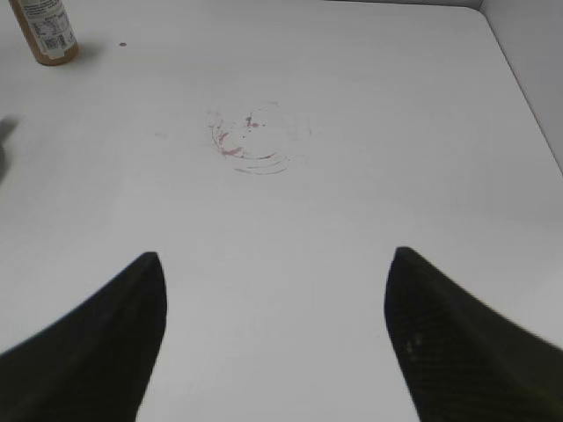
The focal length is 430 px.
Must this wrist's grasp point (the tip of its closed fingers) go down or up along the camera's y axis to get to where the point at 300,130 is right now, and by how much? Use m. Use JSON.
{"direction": "up", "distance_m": 0.093}

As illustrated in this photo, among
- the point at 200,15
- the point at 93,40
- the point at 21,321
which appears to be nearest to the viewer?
the point at 21,321

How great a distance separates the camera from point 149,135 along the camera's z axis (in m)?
0.439

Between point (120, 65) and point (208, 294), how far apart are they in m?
0.320

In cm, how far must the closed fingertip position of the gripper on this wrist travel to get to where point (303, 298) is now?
22.1

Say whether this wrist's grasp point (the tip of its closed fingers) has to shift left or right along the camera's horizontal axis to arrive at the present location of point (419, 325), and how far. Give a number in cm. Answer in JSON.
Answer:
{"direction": "right", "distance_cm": 3.2}

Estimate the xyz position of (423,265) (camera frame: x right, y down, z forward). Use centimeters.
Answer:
(3.5, 1.7, 10.7)

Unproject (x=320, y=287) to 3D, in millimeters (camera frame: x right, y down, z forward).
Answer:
(30, 73, 341)

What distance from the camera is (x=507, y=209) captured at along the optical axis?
39.5 centimetres

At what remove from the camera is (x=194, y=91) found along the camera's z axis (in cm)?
48.6

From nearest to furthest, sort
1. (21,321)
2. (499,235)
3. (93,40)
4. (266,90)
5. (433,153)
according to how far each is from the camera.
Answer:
(21,321), (499,235), (433,153), (266,90), (93,40)

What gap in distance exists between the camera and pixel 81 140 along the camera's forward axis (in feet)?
1.417

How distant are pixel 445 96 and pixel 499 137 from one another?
78mm

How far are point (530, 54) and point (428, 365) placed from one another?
514 millimetres

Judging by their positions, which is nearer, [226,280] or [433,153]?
[226,280]

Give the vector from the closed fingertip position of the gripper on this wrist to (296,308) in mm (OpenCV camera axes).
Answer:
(12, 61, 209)

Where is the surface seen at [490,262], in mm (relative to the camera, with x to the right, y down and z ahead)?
(172, 56, 361)

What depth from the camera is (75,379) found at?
0.226ft

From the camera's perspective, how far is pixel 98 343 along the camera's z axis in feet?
0.257

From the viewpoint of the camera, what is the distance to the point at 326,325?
0.322 meters

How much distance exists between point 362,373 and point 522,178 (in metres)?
0.254

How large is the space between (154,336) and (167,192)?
29.7 centimetres

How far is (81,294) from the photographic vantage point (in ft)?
1.085

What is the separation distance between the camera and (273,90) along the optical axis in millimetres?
494

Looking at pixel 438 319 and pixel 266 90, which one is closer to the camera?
pixel 438 319

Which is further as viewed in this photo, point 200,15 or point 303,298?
point 200,15

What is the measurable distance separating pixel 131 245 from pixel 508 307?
30.4 cm
